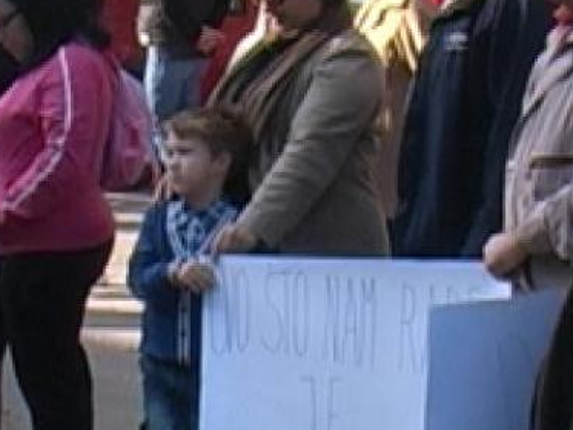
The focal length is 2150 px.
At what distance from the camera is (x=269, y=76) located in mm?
5520

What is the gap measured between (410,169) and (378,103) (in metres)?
0.34

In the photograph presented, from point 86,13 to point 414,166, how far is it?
1375 millimetres

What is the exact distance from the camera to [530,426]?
2618 millimetres

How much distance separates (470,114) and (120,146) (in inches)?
54.6

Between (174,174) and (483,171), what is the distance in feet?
2.77

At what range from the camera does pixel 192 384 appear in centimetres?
555

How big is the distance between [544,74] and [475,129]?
793 mm

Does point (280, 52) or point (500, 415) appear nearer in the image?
point (500, 415)

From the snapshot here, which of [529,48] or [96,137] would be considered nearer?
[529,48]

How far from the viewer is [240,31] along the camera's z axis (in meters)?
14.4

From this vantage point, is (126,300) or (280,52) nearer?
(280,52)

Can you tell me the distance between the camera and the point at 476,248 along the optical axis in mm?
4903

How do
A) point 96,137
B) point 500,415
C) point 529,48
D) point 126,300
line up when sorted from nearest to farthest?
1. point 500,415
2. point 529,48
3. point 96,137
4. point 126,300

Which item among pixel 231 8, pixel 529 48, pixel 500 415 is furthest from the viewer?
pixel 231 8

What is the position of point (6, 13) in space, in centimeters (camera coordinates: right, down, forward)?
(-77, -56, 593)

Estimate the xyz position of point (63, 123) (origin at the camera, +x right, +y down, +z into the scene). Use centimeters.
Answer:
(-60, -25, 582)

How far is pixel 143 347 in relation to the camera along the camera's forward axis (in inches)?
222

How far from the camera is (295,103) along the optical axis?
546 centimetres

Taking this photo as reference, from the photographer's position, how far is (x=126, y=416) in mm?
7646

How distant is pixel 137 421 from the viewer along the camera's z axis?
758cm

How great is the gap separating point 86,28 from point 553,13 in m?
1.70

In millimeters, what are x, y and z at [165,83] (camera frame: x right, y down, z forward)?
(-667, -722, 11819)
